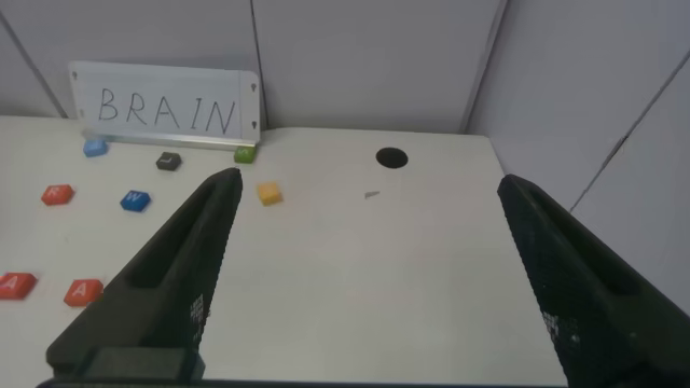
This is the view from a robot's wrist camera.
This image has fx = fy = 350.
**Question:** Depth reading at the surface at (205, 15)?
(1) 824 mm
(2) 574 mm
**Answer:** (2)

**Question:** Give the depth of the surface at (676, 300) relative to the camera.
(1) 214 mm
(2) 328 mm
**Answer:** (2)

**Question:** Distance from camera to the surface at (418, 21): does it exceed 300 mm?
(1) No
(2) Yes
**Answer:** (2)

